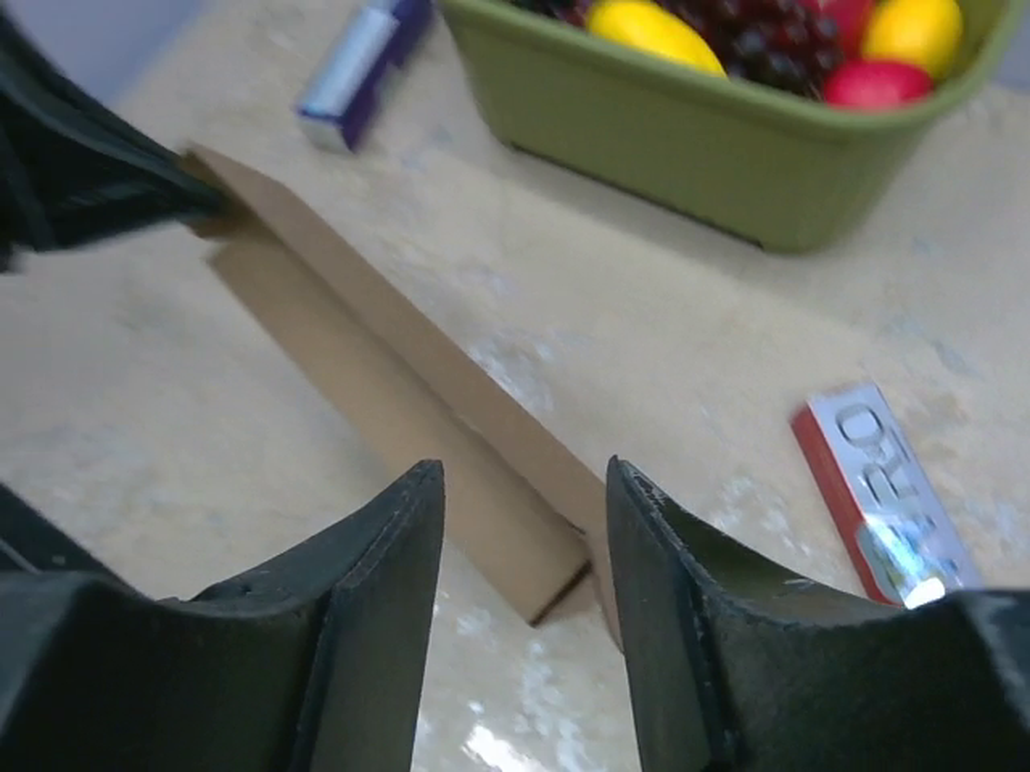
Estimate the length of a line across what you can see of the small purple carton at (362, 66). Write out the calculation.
True size ~ 5.6 cm
Edges: (333, 49), (383, 78)
Size in the image = sqrt((383 - 333)**2 + (78 - 49)**2) = 58 px
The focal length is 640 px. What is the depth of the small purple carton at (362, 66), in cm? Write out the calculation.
Depth = focal length * true size / size in the image = 640 * 5.6 / 58 = 61.8 cm
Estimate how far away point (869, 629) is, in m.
0.041
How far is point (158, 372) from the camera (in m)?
0.533
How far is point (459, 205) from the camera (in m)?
0.553
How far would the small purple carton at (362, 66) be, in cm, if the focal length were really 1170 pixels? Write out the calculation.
Depth = focal length * true size / size in the image = 1170 * 5.6 / 58 = 113.0 cm
